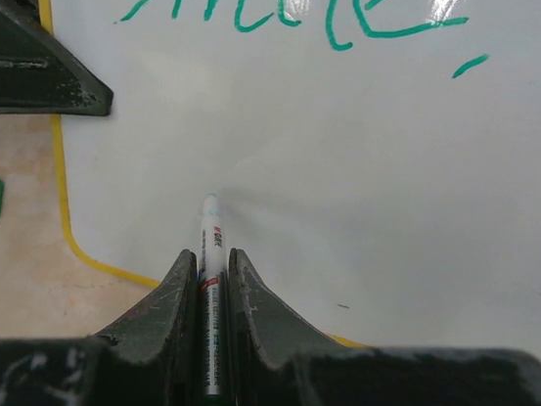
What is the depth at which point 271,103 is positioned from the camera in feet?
0.65

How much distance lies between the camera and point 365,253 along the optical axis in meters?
0.23

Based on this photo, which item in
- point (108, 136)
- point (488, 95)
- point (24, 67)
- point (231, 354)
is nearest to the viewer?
point (231, 354)

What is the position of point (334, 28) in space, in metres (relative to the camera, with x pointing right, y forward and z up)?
(0.026, 0.176, 0.071)

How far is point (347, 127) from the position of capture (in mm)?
195

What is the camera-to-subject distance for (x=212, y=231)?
0.17 m

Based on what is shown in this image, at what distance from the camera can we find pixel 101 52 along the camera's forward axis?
0.20 metres

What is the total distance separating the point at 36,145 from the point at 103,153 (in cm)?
13.8

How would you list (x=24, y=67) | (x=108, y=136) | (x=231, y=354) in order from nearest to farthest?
(x=231, y=354), (x=24, y=67), (x=108, y=136)

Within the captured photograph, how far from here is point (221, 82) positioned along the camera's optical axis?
0.647ft

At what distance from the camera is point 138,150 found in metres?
0.23

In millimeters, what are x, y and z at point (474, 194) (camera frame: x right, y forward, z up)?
(90, 198, 4)

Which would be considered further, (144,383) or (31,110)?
(31,110)

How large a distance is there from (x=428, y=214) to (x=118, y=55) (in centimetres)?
16.8

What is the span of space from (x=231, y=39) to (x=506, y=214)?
14.6cm

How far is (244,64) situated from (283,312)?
0.13 metres

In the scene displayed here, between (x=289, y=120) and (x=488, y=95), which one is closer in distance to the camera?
(x=488, y=95)

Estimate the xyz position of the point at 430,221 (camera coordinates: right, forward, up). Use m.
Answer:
(0.075, 0.209, -0.009)

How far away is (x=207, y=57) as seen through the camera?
7.59 inches

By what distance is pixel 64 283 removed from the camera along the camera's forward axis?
0.28 metres

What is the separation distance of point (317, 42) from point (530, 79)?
82 mm

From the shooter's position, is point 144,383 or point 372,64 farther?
point 372,64

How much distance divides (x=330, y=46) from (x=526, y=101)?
79 millimetres
